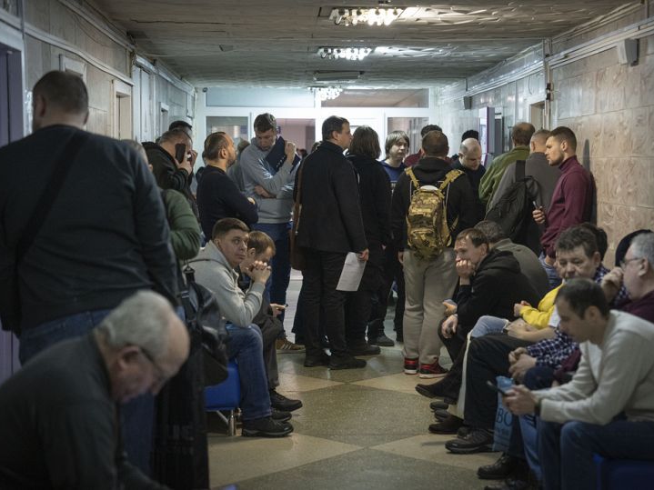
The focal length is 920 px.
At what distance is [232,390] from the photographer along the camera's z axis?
4600 millimetres

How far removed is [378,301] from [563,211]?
62.6 inches

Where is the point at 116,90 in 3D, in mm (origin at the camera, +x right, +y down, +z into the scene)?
(-1650, -1214, 7211)

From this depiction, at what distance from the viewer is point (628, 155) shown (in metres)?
6.31

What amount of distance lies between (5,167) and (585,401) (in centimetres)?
204

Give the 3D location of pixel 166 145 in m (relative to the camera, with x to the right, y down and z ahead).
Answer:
(-0.80, -0.50, 4.59)

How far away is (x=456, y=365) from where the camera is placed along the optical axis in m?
4.75

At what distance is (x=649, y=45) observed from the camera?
5.95 m

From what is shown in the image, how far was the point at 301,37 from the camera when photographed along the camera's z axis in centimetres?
804

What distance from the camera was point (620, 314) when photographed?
311cm

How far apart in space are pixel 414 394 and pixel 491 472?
5.05 ft

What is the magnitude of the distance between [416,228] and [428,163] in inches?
19.3

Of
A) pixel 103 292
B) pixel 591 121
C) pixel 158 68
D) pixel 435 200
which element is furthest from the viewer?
pixel 158 68

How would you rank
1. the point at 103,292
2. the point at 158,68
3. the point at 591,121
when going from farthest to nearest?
the point at 158,68, the point at 591,121, the point at 103,292

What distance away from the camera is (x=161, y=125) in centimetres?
1023

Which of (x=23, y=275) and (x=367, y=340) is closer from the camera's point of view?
(x=23, y=275)

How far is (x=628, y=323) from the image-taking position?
3.03 m

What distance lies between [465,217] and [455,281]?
1.42 feet

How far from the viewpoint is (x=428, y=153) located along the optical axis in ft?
20.2

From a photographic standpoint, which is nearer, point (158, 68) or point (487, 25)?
point (487, 25)

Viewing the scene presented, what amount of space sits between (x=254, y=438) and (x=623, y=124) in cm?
352

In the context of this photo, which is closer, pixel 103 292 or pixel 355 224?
pixel 103 292

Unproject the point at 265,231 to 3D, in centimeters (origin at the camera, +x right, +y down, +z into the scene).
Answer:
(-45, -10, 664)
